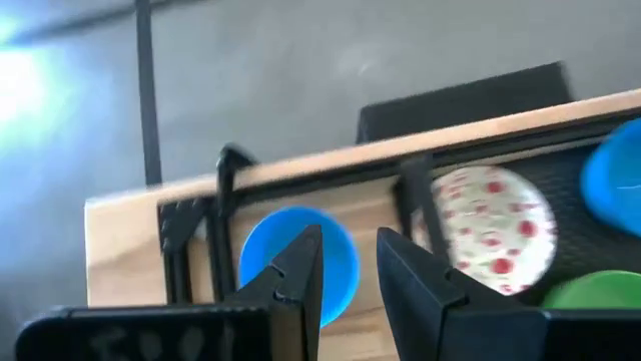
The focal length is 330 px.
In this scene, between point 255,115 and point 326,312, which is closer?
point 326,312

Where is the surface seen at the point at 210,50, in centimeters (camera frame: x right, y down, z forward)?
(-48.9, -57.8, 140.3)

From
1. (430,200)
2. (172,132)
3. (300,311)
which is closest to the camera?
(300,311)

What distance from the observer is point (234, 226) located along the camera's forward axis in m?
0.381

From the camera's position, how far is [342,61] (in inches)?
50.78

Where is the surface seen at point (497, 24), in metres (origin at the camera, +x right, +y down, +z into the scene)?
(0.661, -0.604, 1.221)

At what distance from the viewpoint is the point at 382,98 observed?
4.048 ft

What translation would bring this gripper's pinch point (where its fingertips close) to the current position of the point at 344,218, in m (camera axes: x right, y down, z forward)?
(0.013, 0.020, 0.258)

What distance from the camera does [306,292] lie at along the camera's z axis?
0.068 m

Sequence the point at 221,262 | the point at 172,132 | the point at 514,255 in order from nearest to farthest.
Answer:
the point at 514,255 < the point at 221,262 < the point at 172,132

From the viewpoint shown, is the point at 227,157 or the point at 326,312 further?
the point at 227,157

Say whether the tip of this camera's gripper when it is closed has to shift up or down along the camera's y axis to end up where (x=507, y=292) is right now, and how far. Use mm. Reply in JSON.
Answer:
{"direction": "down", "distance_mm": 75}

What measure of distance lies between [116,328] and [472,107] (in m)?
0.775

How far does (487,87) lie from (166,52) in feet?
4.405

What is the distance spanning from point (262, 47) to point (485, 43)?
2.887ft

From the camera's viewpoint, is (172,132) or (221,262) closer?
(221,262)

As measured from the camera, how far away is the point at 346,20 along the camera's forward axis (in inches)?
52.03

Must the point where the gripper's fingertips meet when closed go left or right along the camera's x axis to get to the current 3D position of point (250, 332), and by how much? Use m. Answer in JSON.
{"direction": "left", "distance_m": 0.018}

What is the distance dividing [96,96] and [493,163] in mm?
1687

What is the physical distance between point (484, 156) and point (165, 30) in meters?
1.579

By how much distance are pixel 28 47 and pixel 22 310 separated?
4.047 feet

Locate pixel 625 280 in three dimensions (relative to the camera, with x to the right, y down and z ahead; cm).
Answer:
(25.7, 8.2, 27.4)

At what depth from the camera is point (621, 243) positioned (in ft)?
1.050

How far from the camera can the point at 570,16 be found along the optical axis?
1187 millimetres

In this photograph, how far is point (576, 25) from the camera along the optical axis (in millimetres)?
1177

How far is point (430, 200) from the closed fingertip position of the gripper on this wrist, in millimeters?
124

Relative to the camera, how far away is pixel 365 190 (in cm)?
36.9
